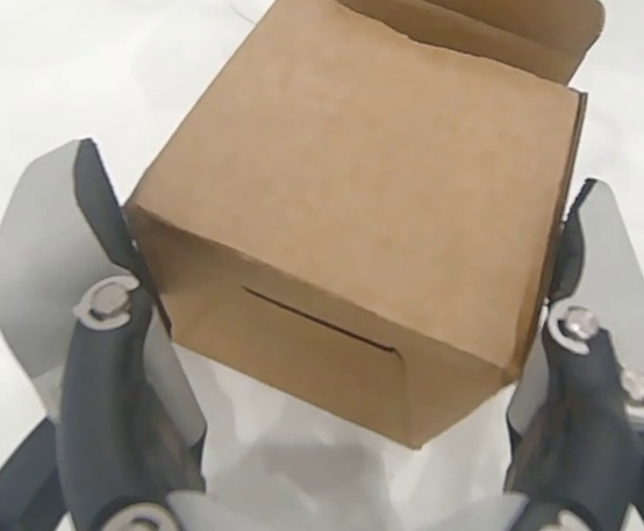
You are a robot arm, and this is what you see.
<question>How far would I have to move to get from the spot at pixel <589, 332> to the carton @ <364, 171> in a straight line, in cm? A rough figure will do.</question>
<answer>5 centimeters.</answer>
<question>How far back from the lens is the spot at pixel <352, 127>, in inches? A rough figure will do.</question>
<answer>4 inches.</answer>
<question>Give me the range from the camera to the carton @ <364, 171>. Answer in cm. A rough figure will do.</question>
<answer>11 centimeters.</answer>
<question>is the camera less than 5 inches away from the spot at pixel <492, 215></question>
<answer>Yes.</answer>
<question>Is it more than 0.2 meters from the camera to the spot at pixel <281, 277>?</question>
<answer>No.</answer>
